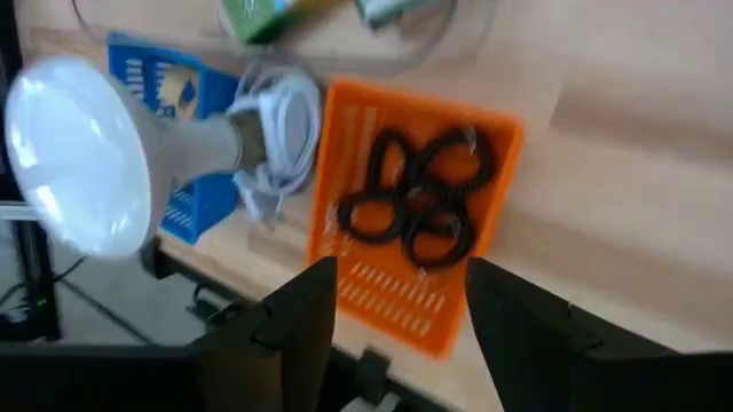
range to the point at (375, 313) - 26.4 centimeters
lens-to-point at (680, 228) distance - 20.9 centimeters
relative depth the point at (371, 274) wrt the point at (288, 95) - 7.9 centimeters
